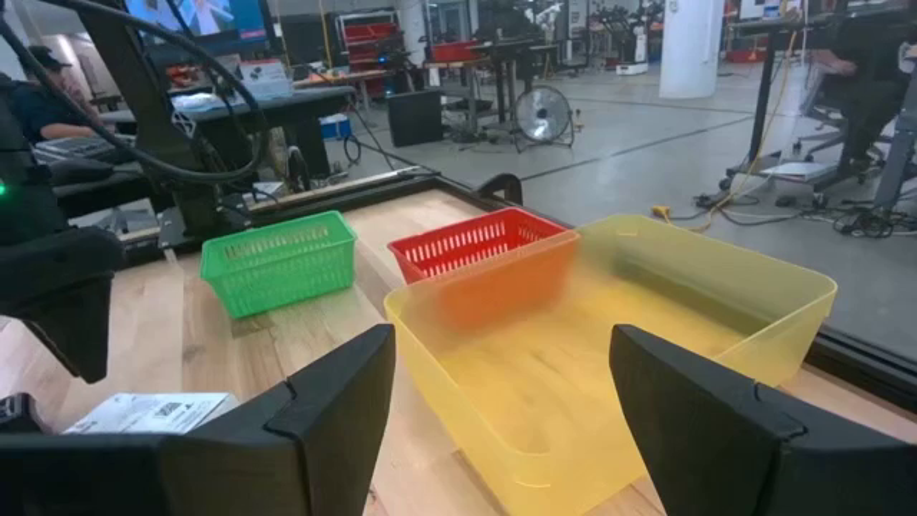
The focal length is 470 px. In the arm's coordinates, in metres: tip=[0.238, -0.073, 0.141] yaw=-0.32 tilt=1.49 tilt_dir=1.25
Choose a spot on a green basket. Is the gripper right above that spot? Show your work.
Green basket: pixel (272, 265)
Going straight down, the gripper lands: below the picture
Offset right in the picture ≈ -0.204 m
Offset up in the picture ≈ 0.322 m
Picture right, in the arm's axes = (cos(yaw), sin(yaw)) = (cos(-0.32), sin(-0.32)) = (0.949, -0.315)
Picture up, in the arm's axes = (-sin(yaw), cos(yaw)) = (0.315, 0.949)
Move = offset right × picture right + offset up × picture up = -0.204 × (0.949, -0.315) + 0.322 × (0.315, 0.949) = (-0.092, 0.370) m
Goal = tip + move = (0.238, -0.073) + (-0.092, 0.370) = (0.146, 0.297) m
Distance to move = √((-0.092)² + 0.370²) = 0.381 m
Lined up (within 0.02 m)? 0.381 ≥ 0.02, so no
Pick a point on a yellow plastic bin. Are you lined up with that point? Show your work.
Yellow plastic bin: pixel (513, 377)
Going straight down, the gripper lands: below the picture
Offset right in the picture ≈ 0.019 m
Offset up in the picture ≈ 0.184 m
Picture right, in the arm's axes = (cos(yaw), sin(yaw)) = (cos(-0.32), sin(-0.32)) = (0.949, -0.315)
Picture up, in the arm's axes = (-sin(yaw), cos(yaw)) = (0.315, 0.949)
Move = offset right × picture right + offset up × picture up = 0.019 × (0.949, -0.315) + 0.184 × (0.315, 0.949) = (0.076, 0.169) m
Goal = tip + move = (0.238, -0.073) + (0.076, 0.169) = (0.314, 0.096) m
Distance to move = √(0.076² + 0.169²) = 0.185 m
Lined up (within 0.02 m)? 0.185 ≥ 0.02, so no
